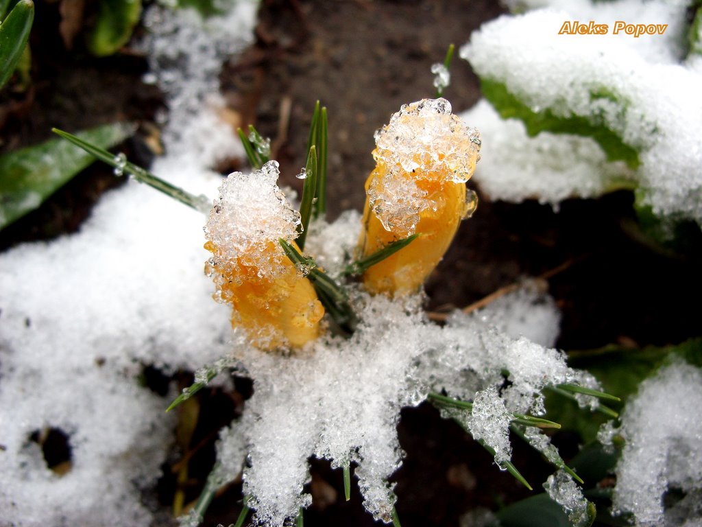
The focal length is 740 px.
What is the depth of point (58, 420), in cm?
15.1
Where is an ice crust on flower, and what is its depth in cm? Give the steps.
Pixel: (418, 160)
Opposite edges: (382, 222), (450, 107)
Size in the image = √((450 − 382)² + (222 − 107)²) = 134 px
Real size ≈ 1.9 cm
Depth = focal length × real size / size in the image = 740 × 1.9 / 134 = 10.5 cm
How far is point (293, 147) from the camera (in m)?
0.18
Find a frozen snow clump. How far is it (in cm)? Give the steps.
Pixel: (251, 224)
Opposite edges: (243, 279), (269, 161)
Size in the image = √((269 − 243)² + (279 − 161)²) = 121 px
Real size ≈ 1.7 cm
Depth = focal length × real size / size in the image = 740 × 1.7 / 121 = 10.4 cm
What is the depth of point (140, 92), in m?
0.18
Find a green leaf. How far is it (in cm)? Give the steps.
Pixel: (561, 122)
Opposite edges: (480, 87), (637, 153)
Size in the image = √((637 − 480)² + (153 − 87)²) = 170 px
Real size ≈ 3.5 cm
Depth = focal length × real size / size in the image = 740 × 3.5 / 170 = 15.2 cm
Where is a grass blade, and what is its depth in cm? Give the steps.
Pixel: (140, 173)
Opposite edges: (51, 129), (210, 208)
Size in the image = √((210 − 51)² + (208 − 129)²) = 178 px
Real size ≈ 3.0 cm
Depth = focal length × real size / size in the image = 740 × 3.0 / 178 = 12.5 cm
